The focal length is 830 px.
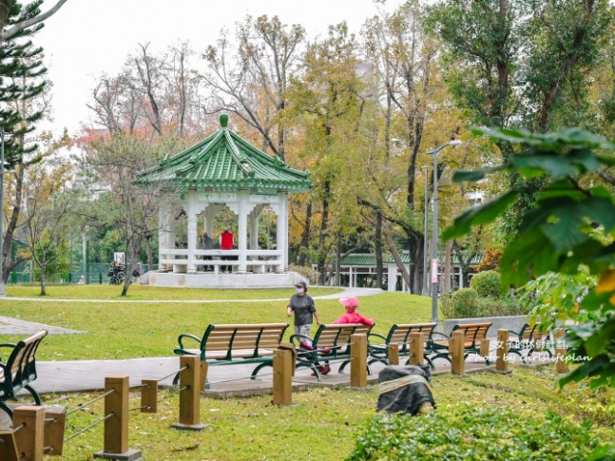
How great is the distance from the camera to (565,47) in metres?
24.0

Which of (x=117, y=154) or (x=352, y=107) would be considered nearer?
(x=117, y=154)

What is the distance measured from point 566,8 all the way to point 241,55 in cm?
2311

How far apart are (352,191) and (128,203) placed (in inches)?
535

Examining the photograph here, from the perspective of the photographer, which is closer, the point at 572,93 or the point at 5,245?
the point at 572,93

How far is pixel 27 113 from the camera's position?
39.3 metres

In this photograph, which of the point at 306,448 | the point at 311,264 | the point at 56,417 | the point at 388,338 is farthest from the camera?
the point at 311,264

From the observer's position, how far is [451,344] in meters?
14.5

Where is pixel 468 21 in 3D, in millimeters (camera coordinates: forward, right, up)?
(24237, 4661, 6069)

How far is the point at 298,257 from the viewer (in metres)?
48.1

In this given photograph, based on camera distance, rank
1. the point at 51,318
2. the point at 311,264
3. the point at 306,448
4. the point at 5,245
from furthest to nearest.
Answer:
1. the point at 311,264
2. the point at 5,245
3. the point at 51,318
4. the point at 306,448

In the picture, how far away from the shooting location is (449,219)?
128 ft

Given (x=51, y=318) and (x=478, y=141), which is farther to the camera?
(x=478, y=141)

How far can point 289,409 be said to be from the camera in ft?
32.8

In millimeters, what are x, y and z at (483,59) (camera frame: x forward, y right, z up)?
(24727, 5205, 5065)

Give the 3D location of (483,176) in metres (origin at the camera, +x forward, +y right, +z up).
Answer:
(1.89, 0.40, 0.12)

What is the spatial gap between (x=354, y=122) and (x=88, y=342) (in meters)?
26.3

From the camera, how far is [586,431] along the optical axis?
6233 millimetres

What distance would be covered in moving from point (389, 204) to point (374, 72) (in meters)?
6.57

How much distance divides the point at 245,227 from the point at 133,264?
552 centimetres

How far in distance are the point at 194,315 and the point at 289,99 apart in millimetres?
20313

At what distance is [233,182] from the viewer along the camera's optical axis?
31.8 metres

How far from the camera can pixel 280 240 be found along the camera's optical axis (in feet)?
111
